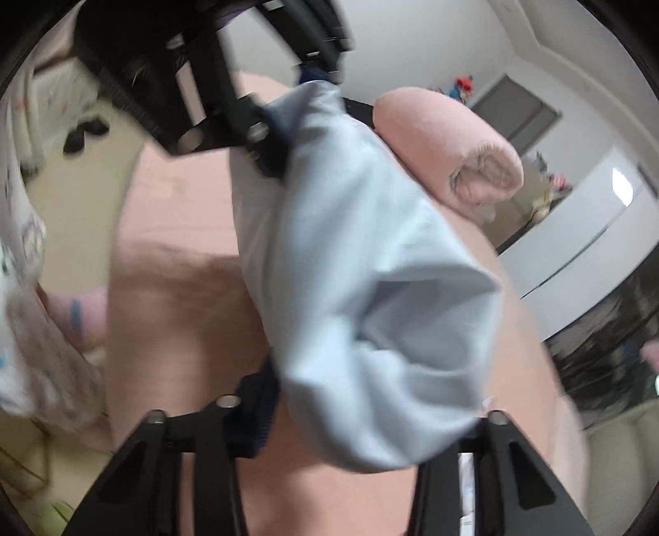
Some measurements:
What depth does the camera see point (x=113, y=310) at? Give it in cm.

Approx. 10.9 cm.

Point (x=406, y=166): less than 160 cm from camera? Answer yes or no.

Yes.

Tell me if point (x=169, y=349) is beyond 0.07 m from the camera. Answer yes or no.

Yes.

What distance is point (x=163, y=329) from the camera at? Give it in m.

Approx. 0.124 m.

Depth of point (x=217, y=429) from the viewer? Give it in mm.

Approx. 62 mm.

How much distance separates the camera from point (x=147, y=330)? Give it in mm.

Approx. 117 mm.

